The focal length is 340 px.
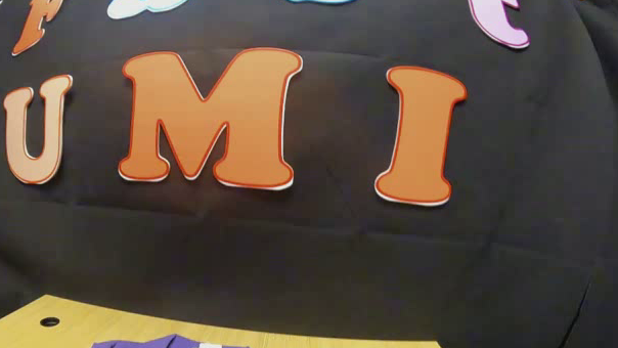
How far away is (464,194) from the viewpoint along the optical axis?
636 millimetres

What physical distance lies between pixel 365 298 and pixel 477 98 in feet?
1.796

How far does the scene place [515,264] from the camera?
0.655 m

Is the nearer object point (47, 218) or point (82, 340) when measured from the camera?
point (82, 340)

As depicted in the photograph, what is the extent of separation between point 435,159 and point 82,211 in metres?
0.779

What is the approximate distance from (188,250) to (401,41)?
2.172 feet

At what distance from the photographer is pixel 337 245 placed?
0.648 metres

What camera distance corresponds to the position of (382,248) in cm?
65.1

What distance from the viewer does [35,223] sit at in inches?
24.90

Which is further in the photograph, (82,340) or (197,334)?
(197,334)

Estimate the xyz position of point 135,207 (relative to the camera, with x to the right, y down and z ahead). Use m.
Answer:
(-0.367, 0.067, 0.630)

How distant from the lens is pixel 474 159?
24.65 inches

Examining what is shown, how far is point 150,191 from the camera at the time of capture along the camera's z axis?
62.3 centimetres

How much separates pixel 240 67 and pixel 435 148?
0.403 meters

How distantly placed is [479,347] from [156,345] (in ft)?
2.689

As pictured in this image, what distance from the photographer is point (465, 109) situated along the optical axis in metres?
0.612

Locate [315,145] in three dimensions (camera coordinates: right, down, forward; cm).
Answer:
(1.3, -6.0, 61.3)

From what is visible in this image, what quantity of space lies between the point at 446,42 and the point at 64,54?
33.18 inches

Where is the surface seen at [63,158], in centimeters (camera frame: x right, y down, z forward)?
(-55.4, -7.9, 61.3)

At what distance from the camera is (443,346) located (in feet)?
2.274
